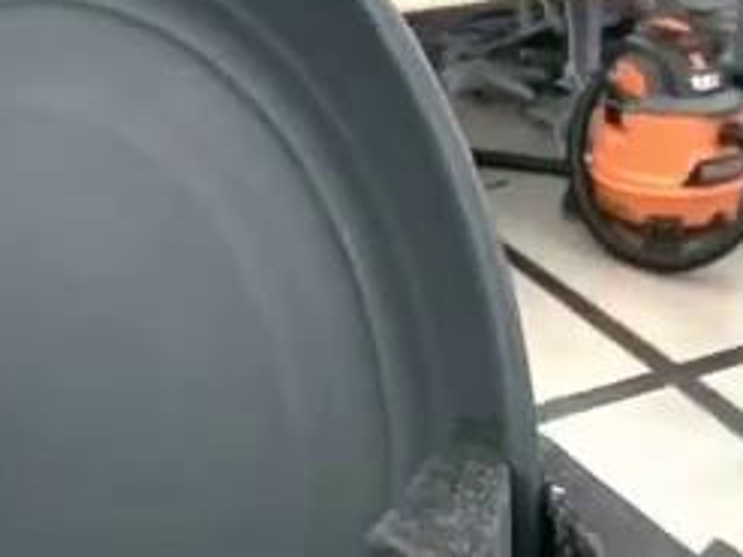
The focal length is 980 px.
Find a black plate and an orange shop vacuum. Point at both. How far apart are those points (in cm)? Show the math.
Black plate: pixel (10, 329), depth: about 15.1 cm
Orange shop vacuum: pixel (672, 170), depth: about 272.5 cm
Offset in the image plane: about 87.6 cm
Depth offset = 272.5 - 15.1 = 257.4 cm
Distance = sqrt(offset in the image plane^2 + depth offset^2) = sqrt(87.6^2 + 257.4^2) = 271.9 cm
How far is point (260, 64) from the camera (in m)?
0.139
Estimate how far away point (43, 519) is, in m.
0.148
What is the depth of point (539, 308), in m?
2.562
